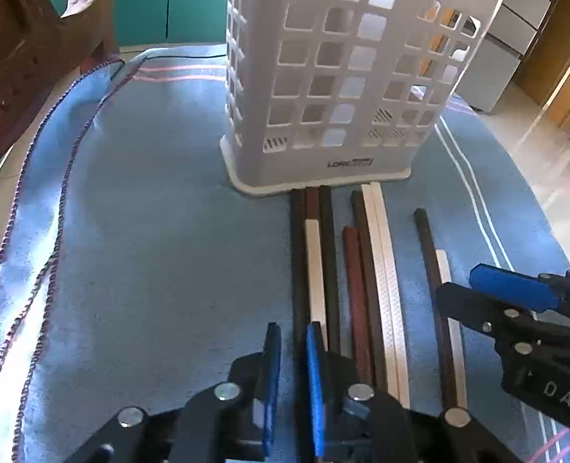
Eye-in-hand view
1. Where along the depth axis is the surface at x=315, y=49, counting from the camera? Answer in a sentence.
From where the picture was taken, the surface at x=315, y=49 is about 0.121 m away.
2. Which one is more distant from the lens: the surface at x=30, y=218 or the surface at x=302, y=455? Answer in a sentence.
Given the surface at x=30, y=218 and the surface at x=302, y=455, the farther one from the lens is the surface at x=30, y=218.
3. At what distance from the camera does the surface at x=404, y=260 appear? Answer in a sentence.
The surface at x=404, y=260 lies at roughly 0.173 m from the camera.
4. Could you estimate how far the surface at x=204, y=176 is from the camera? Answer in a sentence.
In camera coordinates, the surface at x=204, y=176 has a depth of 0.184 m.
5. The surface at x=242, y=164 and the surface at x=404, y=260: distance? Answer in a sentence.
The surface at x=242, y=164 and the surface at x=404, y=260 sit about 0.109 m from each other.
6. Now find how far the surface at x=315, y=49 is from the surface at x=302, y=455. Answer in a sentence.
distance from the surface at x=302, y=455 to the surface at x=315, y=49 is roughly 0.173 m
